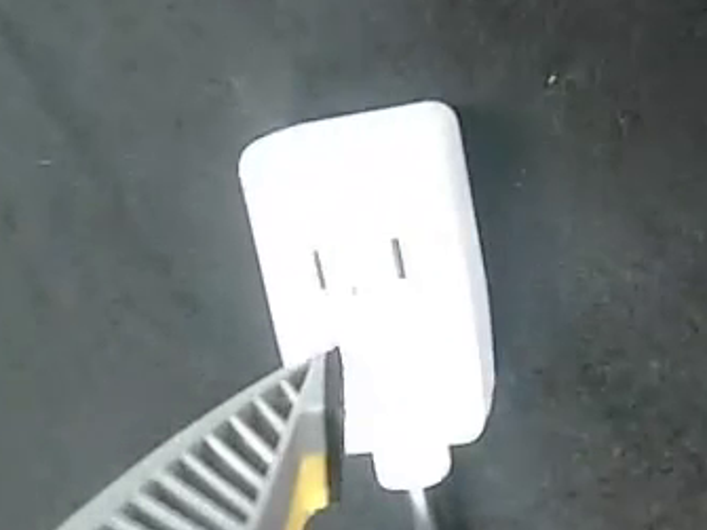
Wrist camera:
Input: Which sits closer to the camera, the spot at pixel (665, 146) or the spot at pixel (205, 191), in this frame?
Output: Looks like the spot at pixel (665, 146).
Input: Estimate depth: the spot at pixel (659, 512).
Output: Depth: 18 cm.
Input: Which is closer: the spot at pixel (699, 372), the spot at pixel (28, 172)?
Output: Closer: the spot at pixel (699, 372)
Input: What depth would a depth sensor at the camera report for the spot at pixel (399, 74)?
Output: Roughly 18 cm from the viewpoint.
